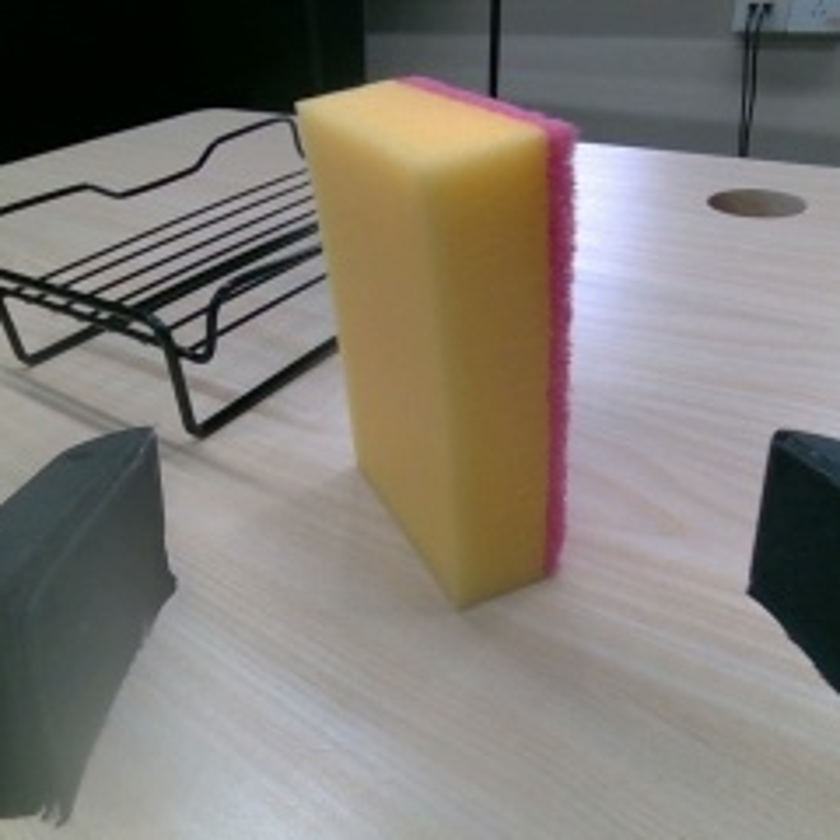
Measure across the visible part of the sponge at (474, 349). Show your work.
Physical size ~ 11.8 cm
Opposite edges: (429, 80), (515, 584)
Size in pixels = sqrt((515 - 429)**2 + (584 - 80)**2) = 511 px
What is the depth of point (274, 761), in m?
0.155
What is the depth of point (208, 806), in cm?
14.8
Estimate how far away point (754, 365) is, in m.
0.267
